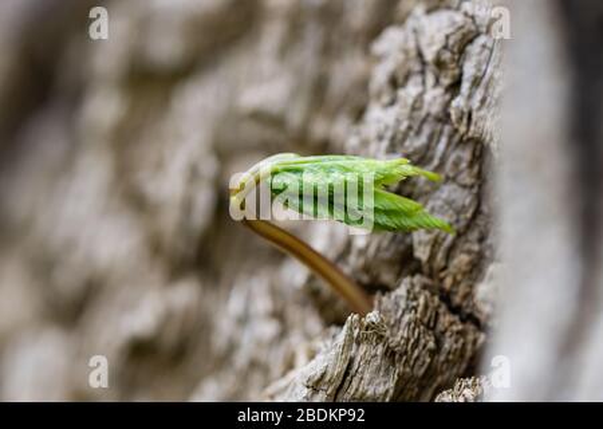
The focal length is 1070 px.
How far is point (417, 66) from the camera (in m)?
0.16
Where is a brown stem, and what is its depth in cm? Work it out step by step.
Position in the image: (314, 263)
Opposite edges: (245, 219), (371, 307)
Size in pixels = sqrt((371 - 245)**2 + (307 - 219)**2) = 154 px
Real size ~ 2.2 cm
Depth = focal length * real size / size in pixels = 1070 * 2.2 / 154 = 15.3 cm
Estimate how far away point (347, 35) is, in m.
0.19
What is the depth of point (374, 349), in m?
0.14
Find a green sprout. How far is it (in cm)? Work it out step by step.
Position in the image: (335, 201)
Opposite edges: (231, 193), (453, 231)
Size in pixels = sqrt((453 - 231)**2 + (231 - 193)**2) = 225 px
Real size ~ 2.9 cm
Depth = focal length * real size / size in pixels = 1070 * 2.9 / 225 = 13.8 cm
